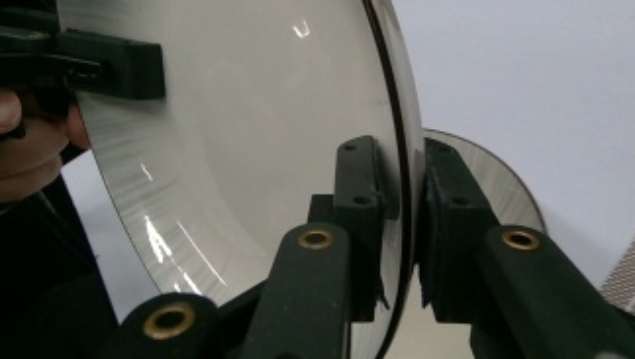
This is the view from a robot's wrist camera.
Work out how far the spot at (447,328) is from the camera's viewpoint. Measure in mm. Roughly is fine.
Answer:
Estimated at 179 millimetres.
Work out how far the plate @ (236,69) is from the camera's viewpoint. Measure in mm. Roughly is fine.
Answer:
Estimated at 165 millimetres.
Work out how far the spot at (155,220) is from the camera's viewpoint. Measure in mm. Roughly is fine.
Answer:
Estimated at 204 millimetres.
Work out how far the spot at (296,148) is from the camera's viewpoint. Measure in mm. Roughly is fine.
Answer:
Estimated at 147 millimetres.
Work out how far the spot at (30,340) is from the camera's viewpoint. Measure in mm. Roughly is fine.
Answer:
Estimated at 401 millimetres.
Work out how far the spot at (318,81) is from the camera's viewpoint. Measure in mm. Roughly is fine.
Answer:
Estimated at 126 millimetres.
